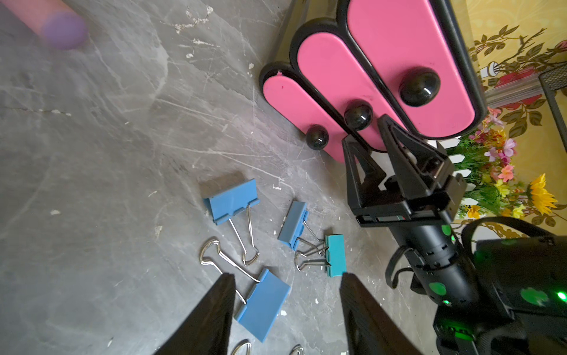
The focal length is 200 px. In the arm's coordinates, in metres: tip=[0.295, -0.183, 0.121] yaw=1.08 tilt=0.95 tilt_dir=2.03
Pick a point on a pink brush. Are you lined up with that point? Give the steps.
Pink brush: at (68, 32)
Going straight down, the gripper lands at: (206, 257)
Gap right in the picture ≈ -0.110 m
Gap up in the picture ≈ 0.138 m
Picture right, in the arm's axes = (cos(yaw), sin(yaw)) = (cos(1.08), sin(1.08)) = (0.471, 0.882)
Picture up, in the arm's axes = (-sin(yaw), cos(yaw)) = (-0.882, 0.471)
Move = gap right × picture right + gap up × picture up = -0.110 × (0.471, 0.882) + 0.138 × (-0.882, 0.471) = (-0.174, -0.032) m
New position = tip + move = (0.295, -0.183) + (-0.174, -0.032) = (0.121, -0.215) m
Distance to move = √((-0.174)² + (-0.032)²) = 0.177 m
Lined up (within 0.02 m)? 0.177 ≥ 0.02, so no
